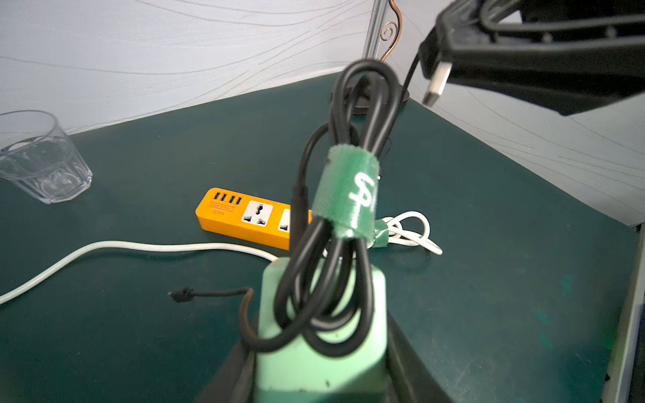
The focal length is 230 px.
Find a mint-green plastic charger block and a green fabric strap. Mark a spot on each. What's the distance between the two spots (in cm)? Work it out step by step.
Mint-green plastic charger block: at (314, 370), depth ~ 6.7 cm
Green fabric strap: at (345, 195), depth ~ 6.7 cm
Gap in the image plane ~ 4.9 cm
Depth gap = 6.7 - 6.7 = 0.0 cm
Straight-line distance = sqrt(gap in the image plane**2 + depth gap**2) = sqrt(4.9**2 + 0.0**2) = 4.9 cm
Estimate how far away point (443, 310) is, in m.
0.28
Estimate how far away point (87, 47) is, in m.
0.33
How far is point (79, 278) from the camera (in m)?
0.26
